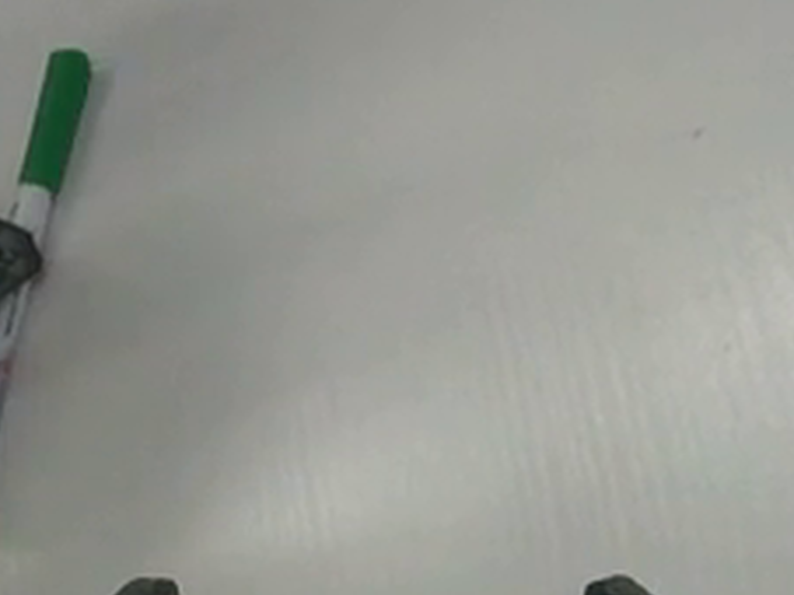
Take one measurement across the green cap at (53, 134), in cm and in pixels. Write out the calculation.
True size ≈ 4.1 cm
Edge pixels: (40, 187), (74, 51)
Size in the image = sqrt((74 - 40)^2 + (187 - 51)^2) = 140 px
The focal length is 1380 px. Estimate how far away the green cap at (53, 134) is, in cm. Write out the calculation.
Distance = focal length * true size / size in the image = 1380 * 4.1 / 140 = 40.4 cm
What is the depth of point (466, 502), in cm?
31.7
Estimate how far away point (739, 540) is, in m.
0.291
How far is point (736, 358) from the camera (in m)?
0.302
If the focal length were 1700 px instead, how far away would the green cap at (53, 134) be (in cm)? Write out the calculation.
Distance = focal length * true size / size in the image = 1700 * 4.1 / 140 = 49.8 cm
